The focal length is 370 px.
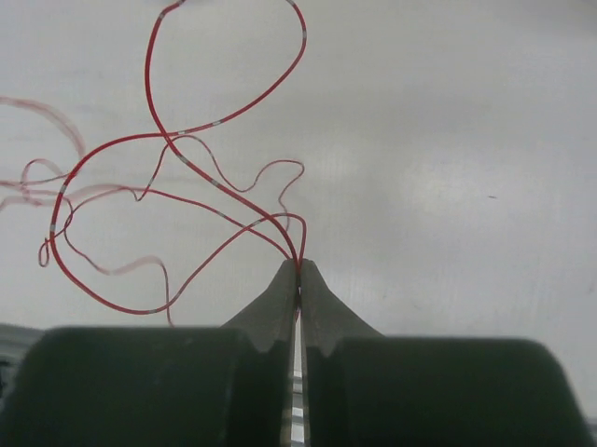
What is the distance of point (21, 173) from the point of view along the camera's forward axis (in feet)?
1.26

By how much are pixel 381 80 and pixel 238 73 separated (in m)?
0.12

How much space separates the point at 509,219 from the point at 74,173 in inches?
16.16

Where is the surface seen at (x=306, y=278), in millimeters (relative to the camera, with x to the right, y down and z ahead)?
(2, 16, 119)

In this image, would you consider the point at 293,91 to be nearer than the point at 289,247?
Yes

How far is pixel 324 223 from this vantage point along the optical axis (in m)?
0.32

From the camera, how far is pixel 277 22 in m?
0.30

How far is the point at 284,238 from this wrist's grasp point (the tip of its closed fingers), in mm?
184

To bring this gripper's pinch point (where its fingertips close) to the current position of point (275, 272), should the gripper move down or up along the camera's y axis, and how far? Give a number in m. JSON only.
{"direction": "down", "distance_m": 0.024}

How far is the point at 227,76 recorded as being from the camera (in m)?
0.32

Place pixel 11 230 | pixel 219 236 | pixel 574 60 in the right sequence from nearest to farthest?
1. pixel 574 60
2. pixel 219 236
3. pixel 11 230

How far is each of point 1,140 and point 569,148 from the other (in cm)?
53.3

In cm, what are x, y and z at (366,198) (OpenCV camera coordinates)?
(5.7, -2.5, 31.1)

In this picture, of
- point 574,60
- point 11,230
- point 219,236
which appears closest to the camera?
point 574,60

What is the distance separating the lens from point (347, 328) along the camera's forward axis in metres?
0.08

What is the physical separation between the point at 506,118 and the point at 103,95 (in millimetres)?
359

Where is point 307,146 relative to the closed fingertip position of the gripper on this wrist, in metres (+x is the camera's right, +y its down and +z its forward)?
(0.008, -0.088, 0.165)

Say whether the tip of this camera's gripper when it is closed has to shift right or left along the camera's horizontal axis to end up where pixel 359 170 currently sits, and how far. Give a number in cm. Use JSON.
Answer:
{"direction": "right", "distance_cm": 5.2}

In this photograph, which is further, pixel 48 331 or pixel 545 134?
pixel 48 331

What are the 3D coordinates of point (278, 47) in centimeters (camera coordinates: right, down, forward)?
(-1.8, -15.3, 30.6)

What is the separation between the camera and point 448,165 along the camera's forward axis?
0.29 meters

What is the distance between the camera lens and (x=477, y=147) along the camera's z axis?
0.29m

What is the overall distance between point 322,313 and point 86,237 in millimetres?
370

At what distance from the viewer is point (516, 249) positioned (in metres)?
0.29

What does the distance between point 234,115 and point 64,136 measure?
0.604 ft

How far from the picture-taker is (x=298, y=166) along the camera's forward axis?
0.32m

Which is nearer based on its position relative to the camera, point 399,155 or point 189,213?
point 399,155
